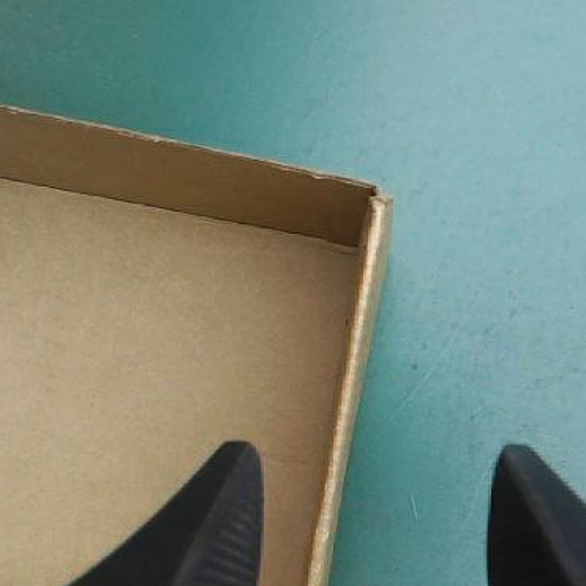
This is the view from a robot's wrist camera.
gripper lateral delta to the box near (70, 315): left: 126 millimetres
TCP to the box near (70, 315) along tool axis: 202 millimetres
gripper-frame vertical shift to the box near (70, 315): down: 52 millimetres
